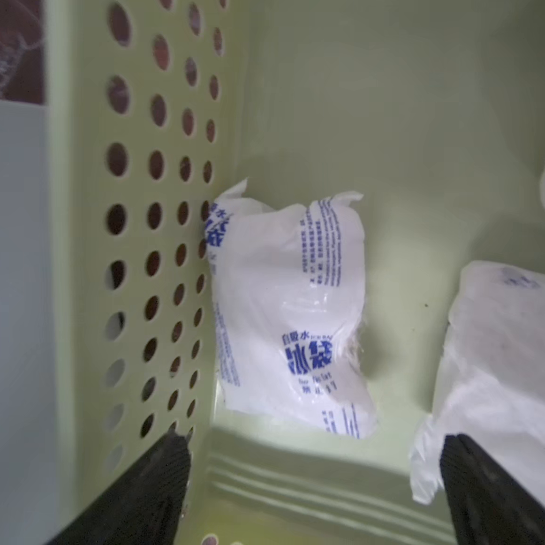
What left-right and up-down translation of the end effector aligns it with the basket near column 156, row 226, leaving depth alone, in cm? Round it.
5 centimetres left, 5 centimetres up.
How far must I push the gripper forward so the fingertips line up with the basket near column 156, row 226, in cm? Round it.
About 4 centimetres.
